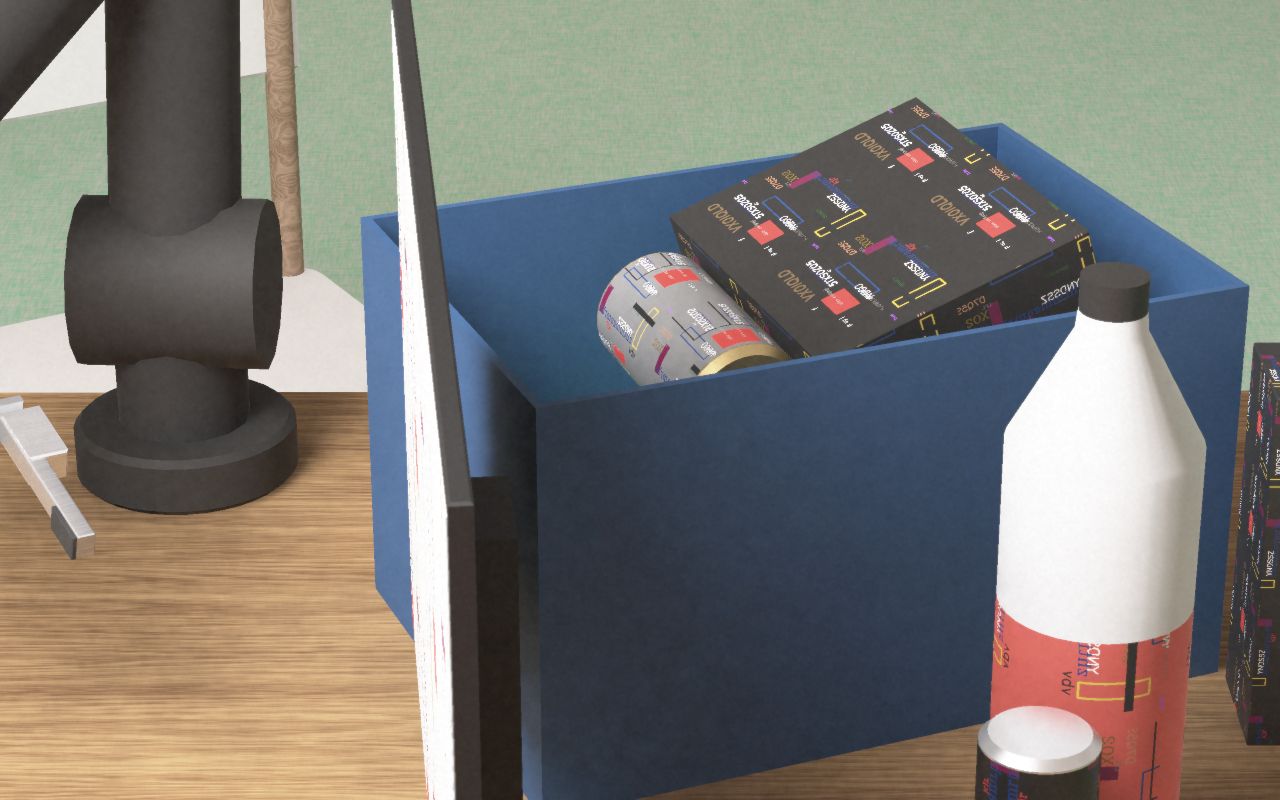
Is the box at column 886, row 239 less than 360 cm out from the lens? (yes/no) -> Yes.
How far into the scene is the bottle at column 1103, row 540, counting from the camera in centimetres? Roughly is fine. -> I'd estimate 140 cm.
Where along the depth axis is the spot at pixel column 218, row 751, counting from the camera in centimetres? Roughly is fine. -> About 164 cm.
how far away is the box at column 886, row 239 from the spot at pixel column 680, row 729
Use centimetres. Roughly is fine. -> The distance is about 27 cm.
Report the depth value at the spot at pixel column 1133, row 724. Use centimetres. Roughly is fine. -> It's roughly 144 cm from the lens.
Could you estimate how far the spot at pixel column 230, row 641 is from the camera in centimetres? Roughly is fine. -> About 174 cm from the camera.
